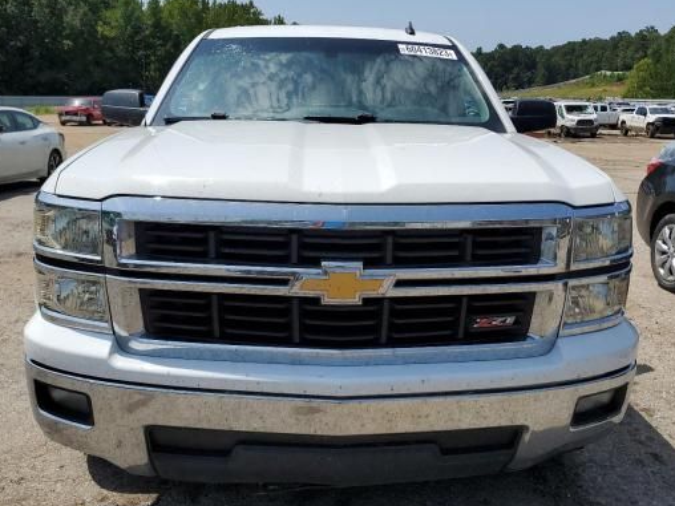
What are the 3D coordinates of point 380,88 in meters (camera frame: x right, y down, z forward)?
(0.23, -0.87, 3.67)

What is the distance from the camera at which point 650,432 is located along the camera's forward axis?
3.39 metres

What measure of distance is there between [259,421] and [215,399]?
0.15 metres

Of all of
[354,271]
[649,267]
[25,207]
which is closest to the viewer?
[354,271]

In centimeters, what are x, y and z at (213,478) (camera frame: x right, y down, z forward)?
(-40, 72, 219)

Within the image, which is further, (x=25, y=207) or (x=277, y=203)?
(x=25, y=207)

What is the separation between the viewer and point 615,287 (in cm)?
241

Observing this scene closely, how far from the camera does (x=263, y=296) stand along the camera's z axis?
85.2 inches

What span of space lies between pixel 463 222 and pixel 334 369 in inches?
23.7

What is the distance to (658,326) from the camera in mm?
5067

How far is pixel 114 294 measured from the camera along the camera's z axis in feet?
7.12

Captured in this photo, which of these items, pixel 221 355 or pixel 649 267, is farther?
pixel 649 267

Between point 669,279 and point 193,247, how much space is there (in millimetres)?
5000

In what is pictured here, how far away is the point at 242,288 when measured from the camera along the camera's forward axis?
2111mm

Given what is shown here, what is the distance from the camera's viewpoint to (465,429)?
2.18 metres

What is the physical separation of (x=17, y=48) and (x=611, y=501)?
278 feet

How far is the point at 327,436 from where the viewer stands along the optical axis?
2.12 metres

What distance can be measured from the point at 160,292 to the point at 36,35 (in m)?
85.6

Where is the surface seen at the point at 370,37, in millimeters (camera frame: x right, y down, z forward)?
(185, -1228, 3960)

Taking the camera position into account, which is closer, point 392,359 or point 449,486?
point 392,359

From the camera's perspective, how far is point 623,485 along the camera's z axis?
289 cm

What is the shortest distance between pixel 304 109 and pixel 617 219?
5.57ft

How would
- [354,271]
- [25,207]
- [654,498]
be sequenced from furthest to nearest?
[25,207] → [654,498] → [354,271]
